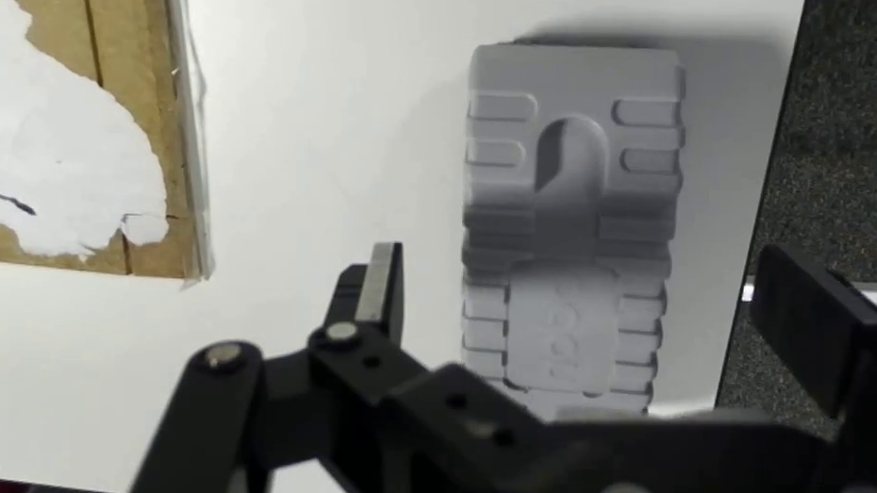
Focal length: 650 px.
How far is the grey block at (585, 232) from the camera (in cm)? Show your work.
True size ~ 5.2 cm
Edges: (464, 227), (673, 236)
Size in pixels = sqrt((673 - 464)**2 + (236 - 227)**2) = 209 px
Depth = focal length * true size / size in pixels = 650 * 5.2 / 209 = 16.2 cm
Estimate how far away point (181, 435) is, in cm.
8.8
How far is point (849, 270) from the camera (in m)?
0.992
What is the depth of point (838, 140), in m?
0.923
